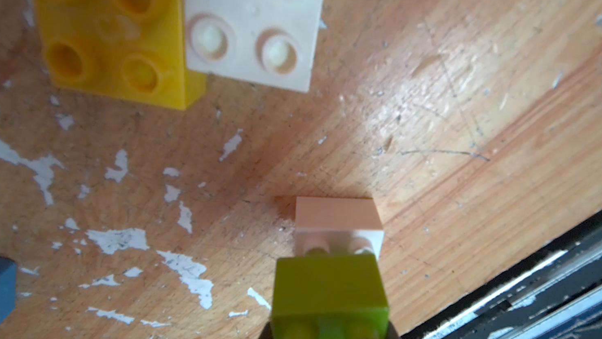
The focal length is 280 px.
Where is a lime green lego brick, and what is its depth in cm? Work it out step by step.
Pixel: (330, 304)
Opposite edges: (273, 326), (387, 320)
Apparent size = sqrt((387 - 273)**2 + (326 - 320)**2) = 114 px
Real size ~ 3.1 cm
Depth = focal length * real size / apparent size = 280 * 3.1 / 114 = 7.6 cm
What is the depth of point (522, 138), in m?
0.107
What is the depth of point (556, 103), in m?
0.101
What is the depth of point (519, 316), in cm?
16.6
